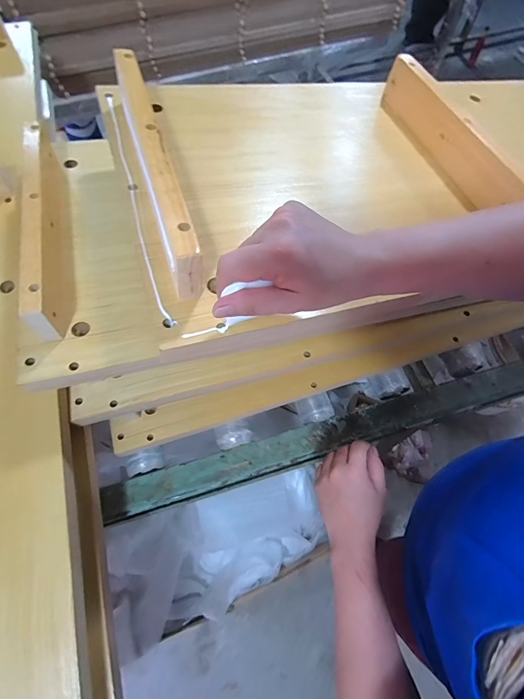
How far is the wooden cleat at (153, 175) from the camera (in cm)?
34.5
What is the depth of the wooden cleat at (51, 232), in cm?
41.1
